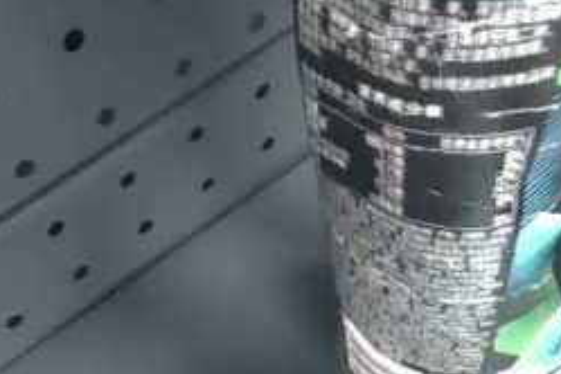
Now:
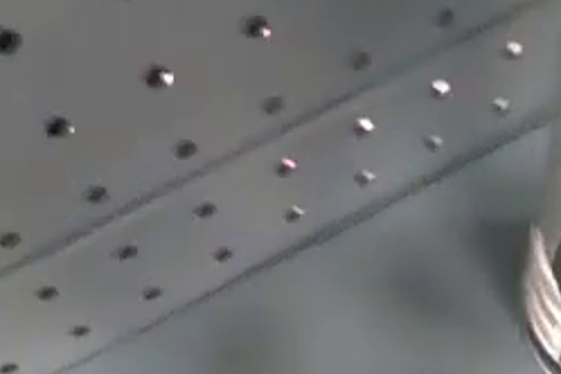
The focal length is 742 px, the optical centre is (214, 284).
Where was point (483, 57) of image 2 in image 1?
[230, 100]
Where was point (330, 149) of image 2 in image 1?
[99, 204]
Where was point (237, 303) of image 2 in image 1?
[37, 368]
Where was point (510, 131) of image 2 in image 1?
[280, 165]
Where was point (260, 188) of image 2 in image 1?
[34, 250]
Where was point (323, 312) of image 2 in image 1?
[123, 364]
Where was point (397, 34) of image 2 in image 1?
[137, 88]
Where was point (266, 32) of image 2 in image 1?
out of view
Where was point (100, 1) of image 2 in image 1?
out of view
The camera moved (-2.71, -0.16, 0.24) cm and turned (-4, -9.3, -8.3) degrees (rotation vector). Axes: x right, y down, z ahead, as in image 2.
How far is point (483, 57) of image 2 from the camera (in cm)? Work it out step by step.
Same point in image 1: (230, 100)
Lens distortion: small
Without the rotation = (230, 100) rotated by (4, 9.3, 8.3) degrees = (385, 53)
Shift in x = 385 − 483 = -98 px
Pixels from centre = 385 − 214 = 171 px
Depth = (focal length × move right − pixels from centre × move ahead) ÷ shift = (742 × (-2.71) − 171 × 0.24) ÷ (-98) = (-2010.82 − 41.04) ÷ (-98) = -2051.86 ÷ (-98) = 20.9 cm
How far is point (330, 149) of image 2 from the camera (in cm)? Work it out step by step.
Same point in image 1: (99, 204)
Lens distortion: small
Without the rotation = (99, 204) rotated by (4, 9.3, 8.3) degrees = (236, 145)
Shift in x = 236 − 330 = -94 px
Pixels from centre = 236 − 214 = 22 px
Depth = (focal length × move right − pixels from centre × move ahead) ÷ shift = (742 × (-2.71) − 22 × 0.24) ÷ (-94) = (-2010.82 − 5.28) ÷ (-94) = -2016.1 ÷ (-94) = 21.4 cm
